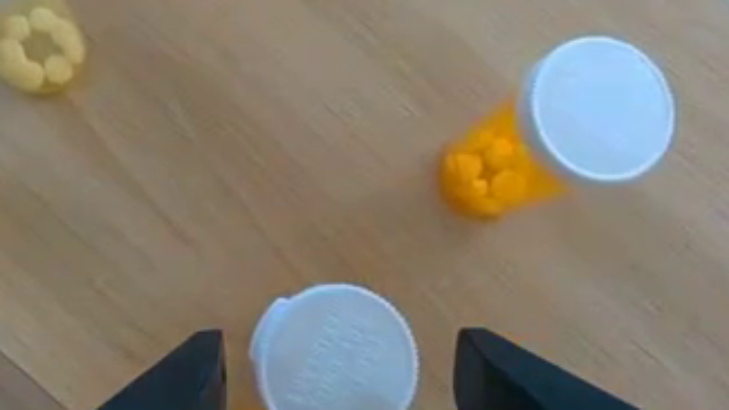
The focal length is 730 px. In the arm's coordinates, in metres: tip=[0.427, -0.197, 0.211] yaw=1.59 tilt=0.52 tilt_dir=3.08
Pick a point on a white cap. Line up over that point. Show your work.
White cap: pixel (333, 364)
Spot straight below the gripper: (348, 356)
Gap right in the image ≈ -0.002 m
Gap up in the image ≈ -0.002 m
Image right, in the arm's axes = (cos(yaw), sin(yaw)) = (cos(1.59), sin(1.59)) = (-0.019, 1.000)
Image up, in the arm's axes = (-sin(yaw), cos(yaw)) = (-1.000, -0.019)
Move = gap right × image right + gap up × image up = -0.002 × (-0.019, 1.000) + (-0.002) × (-1.000, -0.019) = (0.002, -0.002) m
New position = tip + move = (0.427, -0.197) + (0.002, -0.002) = (0.429, -0.199) m
Length of the move = √(0.002² + (-0.002)²) = 0.003 m
Lined up before moving (within 0.02 m)? 0.003 < 0.02, so yes
